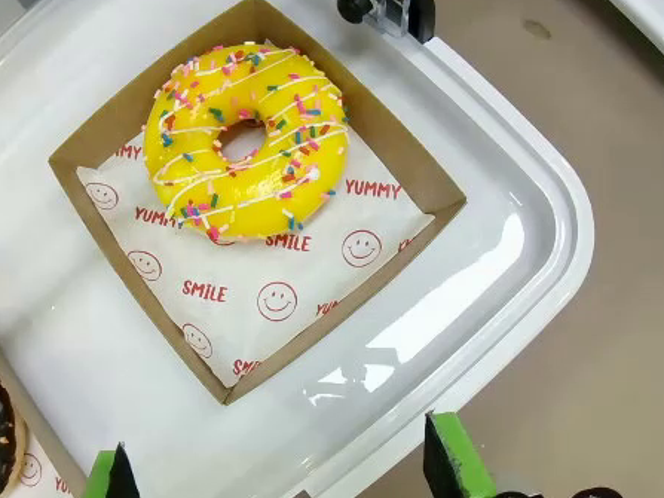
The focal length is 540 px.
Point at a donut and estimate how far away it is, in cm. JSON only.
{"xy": [263, 195], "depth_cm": 21.6}
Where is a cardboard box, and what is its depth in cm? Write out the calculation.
Pixel: (253, 18)
Opposite edges: (131, 289), (368, 91)
Span in the image = √((368 − 131)² + (289 − 91)²) = 309 px
Actual span ≈ 13.7 cm
Distance = focal length × actual span / span in the image = 540 × 13.7 / 309 = 23.9 cm
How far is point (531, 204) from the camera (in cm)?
22.0
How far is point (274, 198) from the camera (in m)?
0.216
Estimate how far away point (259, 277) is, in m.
0.245
